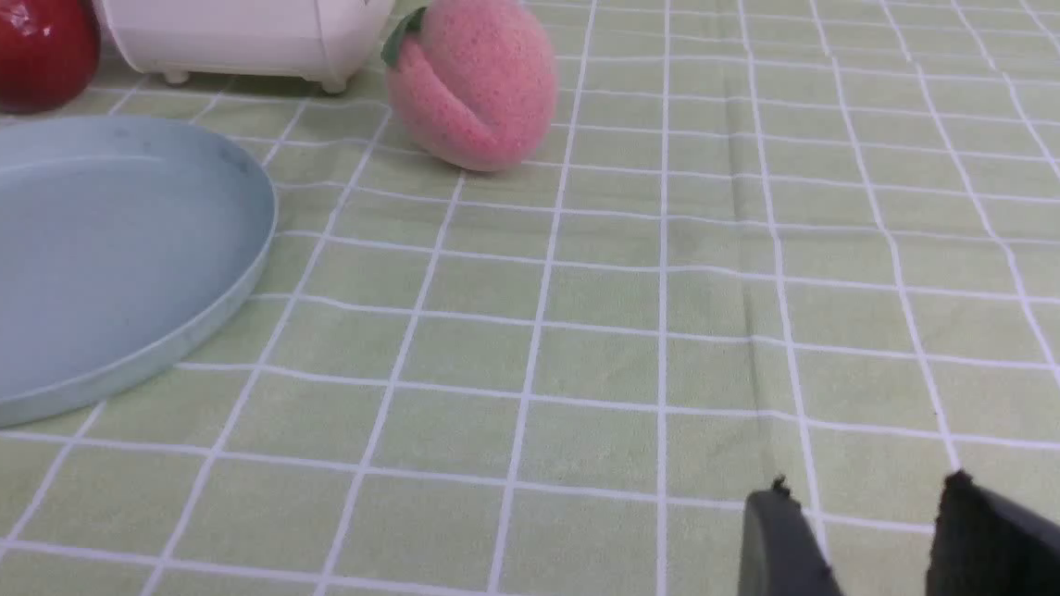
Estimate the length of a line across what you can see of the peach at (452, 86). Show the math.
Actual size ≈ 7.4 cm
Opposite edges: (388, 86), (556, 86)
Apparent size = 556 - 388 = 168 px
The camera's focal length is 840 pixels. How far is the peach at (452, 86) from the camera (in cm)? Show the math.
Depth = focal length × actual size / apparent size = 840 × 7.4 / 168 = 37.0 cm
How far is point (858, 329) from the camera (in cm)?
31.9
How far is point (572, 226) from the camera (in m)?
0.367
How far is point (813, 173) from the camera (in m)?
0.400
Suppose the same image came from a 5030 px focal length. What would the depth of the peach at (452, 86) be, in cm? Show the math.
Depth = focal length × actual size / apparent size = 5030 × 7.4 / 168 = 221.6 cm
